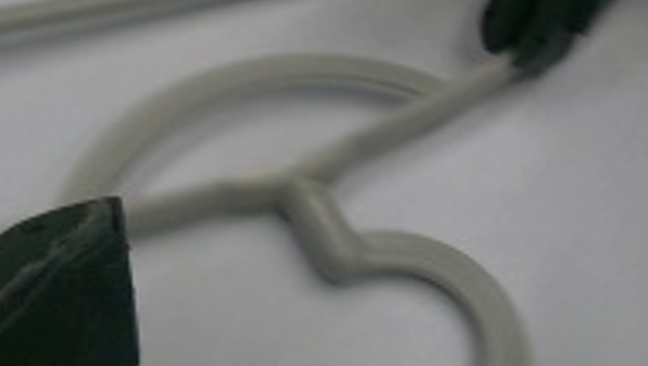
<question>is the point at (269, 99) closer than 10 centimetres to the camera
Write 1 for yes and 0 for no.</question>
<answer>0</answer>
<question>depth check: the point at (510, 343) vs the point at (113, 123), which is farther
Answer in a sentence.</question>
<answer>When the point at (510, 343) and the point at (113, 123) are compared by camera distance, the farther is the point at (113, 123).</answer>
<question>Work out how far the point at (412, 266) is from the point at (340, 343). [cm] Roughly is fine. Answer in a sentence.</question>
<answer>The distance of the point at (412, 266) from the point at (340, 343) is about 3 centimetres.</answer>
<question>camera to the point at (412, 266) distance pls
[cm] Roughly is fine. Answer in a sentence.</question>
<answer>The depth of the point at (412, 266) is 20 centimetres.</answer>
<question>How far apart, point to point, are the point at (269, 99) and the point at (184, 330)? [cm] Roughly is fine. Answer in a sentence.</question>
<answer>Going straight from the point at (269, 99) to the point at (184, 330) covers 9 centimetres.</answer>
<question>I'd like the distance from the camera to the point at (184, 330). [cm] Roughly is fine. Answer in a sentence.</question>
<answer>From the look of it, the point at (184, 330) is 19 centimetres from the camera.</answer>
